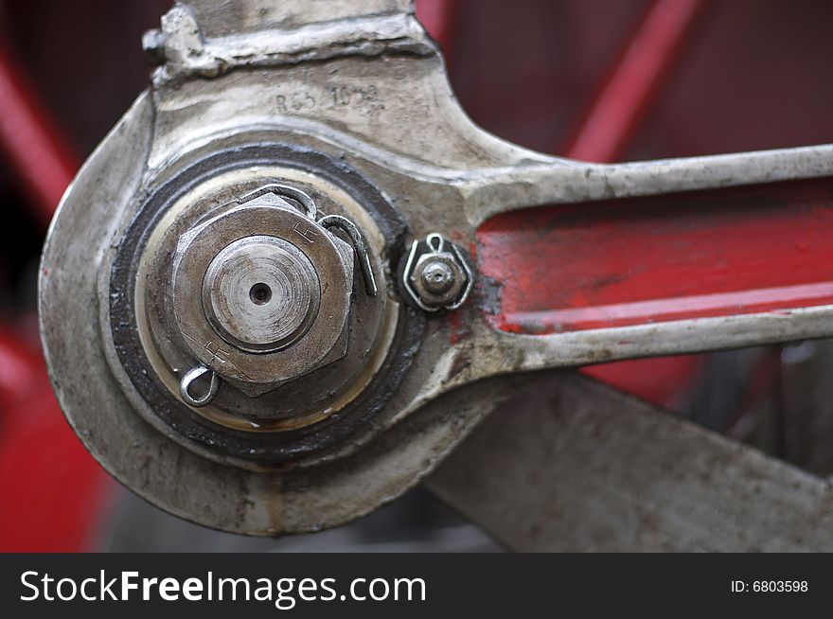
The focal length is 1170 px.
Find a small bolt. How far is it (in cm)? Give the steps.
Position in the image: (437, 274)
Edges: (425, 238), (449, 309)
Span in the image = √((449 - 425)² + (309 - 238)²) = 75 px
True span ≈ 4.5 cm
Distance from the camera = focal length × true span / span in the image = 1170 × 4.5 / 75 = 70.2 cm
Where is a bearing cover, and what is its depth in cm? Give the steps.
Position in the image: (256, 349)
Edges: (210, 153), (304, 454)
Span in the image = √((304 - 210)² + (454 - 153)²) = 315 px
True span ≈ 18.7 cm
Distance from the camera = focal length × true span / span in the image = 1170 × 18.7 / 315 = 69.5 cm
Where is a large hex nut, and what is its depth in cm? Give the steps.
Position in the image: (263, 294)
Edges: (220, 215), (305, 372)
Span in the image = √((305 - 220)² + (372 - 215)²) = 179 px
True span ≈ 9.8 cm
Distance from the camera = focal length × true span / span in the image = 1170 × 9.8 / 179 = 64.1 cm
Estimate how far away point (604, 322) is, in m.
0.716
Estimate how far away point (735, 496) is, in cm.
85.0
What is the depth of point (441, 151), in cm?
70.6
